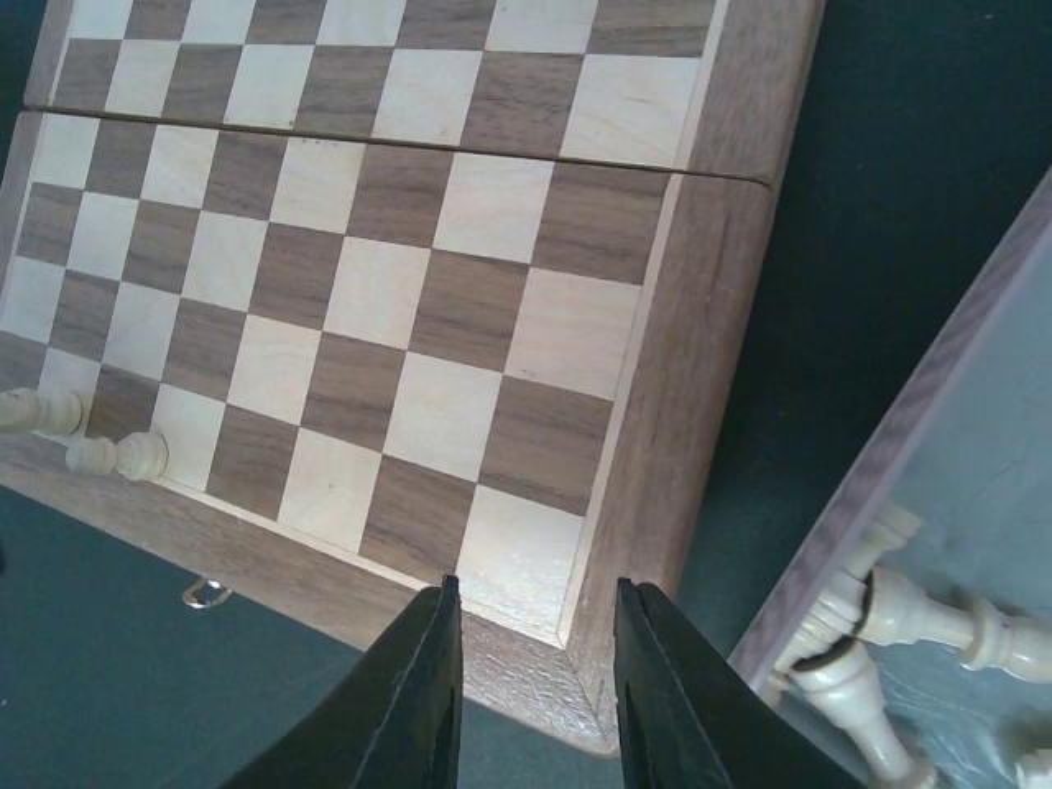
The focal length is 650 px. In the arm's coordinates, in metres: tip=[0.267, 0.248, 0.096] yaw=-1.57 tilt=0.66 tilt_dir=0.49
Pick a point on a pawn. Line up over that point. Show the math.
Pawn: pixel (137, 456)
Going straight down, the gripper lands at: (625, 563)
Offset right in the image: about -0.160 m
Offset up in the image: about 0.027 m
Image right, in the arm's axes = (cos(yaw), sin(yaw)) = (cos(-1.57), sin(-1.57)) = (0.001, -1.000)
Image up, in the arm's axes = (-sin(yaw), cos(yaw)) = (1.000, 0.001)
Move = offset right * image right + offset up * image up = -0.160 * (0.001, -1.000) + 0.027 * (1.000, 0.001) = (0.027, 0.160) m
Target = tip + move = (0.267, 0.248) + (0.027, 0.160) = (0.294, 0.408) m
Distance to move = sqrt(0.027^2 + 0.160^2) = 0.162 m
Lined up already (within 0.02 m)? 0.162 >= 0.02, so no
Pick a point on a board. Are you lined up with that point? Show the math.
Board: pixel (684, 86)
Going straight down, the gripper lands at: (625, 563)
Offset right in the image: about 0.018 m
Offset up in the image: about 0.117 m
Image right, in the arm's axes = (cos(yaw), sin(yaw)) = (cos(-1.57), sin(-1.57)) = (0.001, -1.000)
Image up, in the arm's axes = (-sin(yaw), cos(yaw)) = (1.000, 0.001)
Move = offset right * image right + offset up * image up = 0.018 * (0.001, -1.000) + 0.117 * (1.000, 0.001) = (0.117, -0.018) m
Target = tip + move = (0.267, 0.248) + (0.117, -0.018) = (0.384, 0.230) m
Distance to move = sqrt(0.117^2 + (-0.018)^2) = 0.118 m
Lined up (within 0.02 m)? 0.118 >= 0.02, so no
